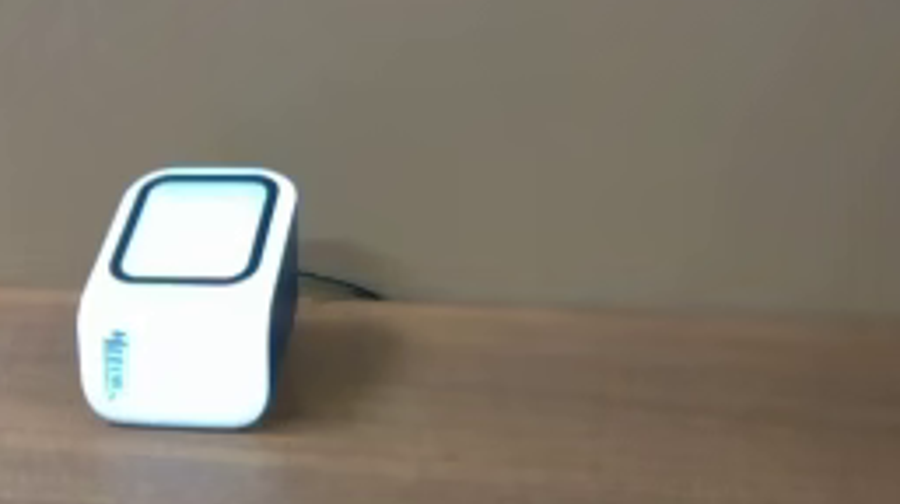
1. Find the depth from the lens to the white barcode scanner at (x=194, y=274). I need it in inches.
20.6 inches.
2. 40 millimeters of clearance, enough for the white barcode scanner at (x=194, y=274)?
No.
